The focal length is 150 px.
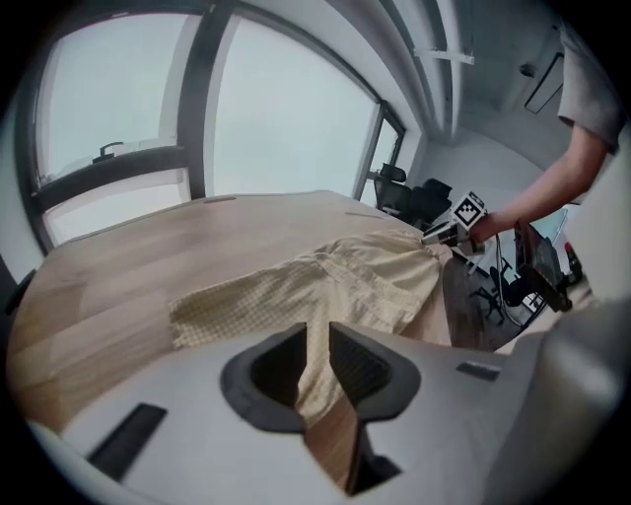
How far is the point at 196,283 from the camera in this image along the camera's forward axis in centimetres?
18.8

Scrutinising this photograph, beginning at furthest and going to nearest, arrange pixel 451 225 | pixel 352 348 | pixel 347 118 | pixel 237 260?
pixel 347 118
pixel 451 225
pixel 237 260
pixel 352 348

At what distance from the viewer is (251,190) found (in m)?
0.90

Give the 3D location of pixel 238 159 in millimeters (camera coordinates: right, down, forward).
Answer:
(-455, -533, 726)

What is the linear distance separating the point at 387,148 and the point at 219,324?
8.297 feet

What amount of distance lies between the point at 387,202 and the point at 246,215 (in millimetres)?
1547

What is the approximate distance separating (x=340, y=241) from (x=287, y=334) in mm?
267

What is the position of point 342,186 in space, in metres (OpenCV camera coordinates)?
(0.292, -0.707, 1.557)

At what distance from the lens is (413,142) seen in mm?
1727

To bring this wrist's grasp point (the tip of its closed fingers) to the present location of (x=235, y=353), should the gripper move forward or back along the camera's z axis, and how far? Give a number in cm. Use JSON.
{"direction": "back", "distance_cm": 4.9}

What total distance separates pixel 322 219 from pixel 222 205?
0.34m

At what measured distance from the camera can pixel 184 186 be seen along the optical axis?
0.56 metres

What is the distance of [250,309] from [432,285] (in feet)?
1.15

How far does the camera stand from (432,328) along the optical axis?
0.647 feet

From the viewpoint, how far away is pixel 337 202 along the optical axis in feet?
2.33

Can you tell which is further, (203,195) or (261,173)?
(261,173)

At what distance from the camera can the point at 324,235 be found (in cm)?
39.3

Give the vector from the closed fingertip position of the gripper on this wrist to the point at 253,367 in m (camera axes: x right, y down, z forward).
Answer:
(-0.037, 0.000, -0.055)

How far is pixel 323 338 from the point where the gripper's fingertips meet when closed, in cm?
6.3

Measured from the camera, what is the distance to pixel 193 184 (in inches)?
22.07

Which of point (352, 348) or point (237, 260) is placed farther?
point (237, 260)

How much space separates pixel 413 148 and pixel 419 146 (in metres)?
0.14

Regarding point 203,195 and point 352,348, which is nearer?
point 352,348

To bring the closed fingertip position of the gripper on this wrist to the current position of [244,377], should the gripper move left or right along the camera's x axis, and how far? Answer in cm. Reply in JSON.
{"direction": "left", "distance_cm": 3.8}

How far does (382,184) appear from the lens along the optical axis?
4.809 feet

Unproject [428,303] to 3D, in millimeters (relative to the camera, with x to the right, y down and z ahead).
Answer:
(224, 106, 246)

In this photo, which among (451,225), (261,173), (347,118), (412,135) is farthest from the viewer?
(412,135)
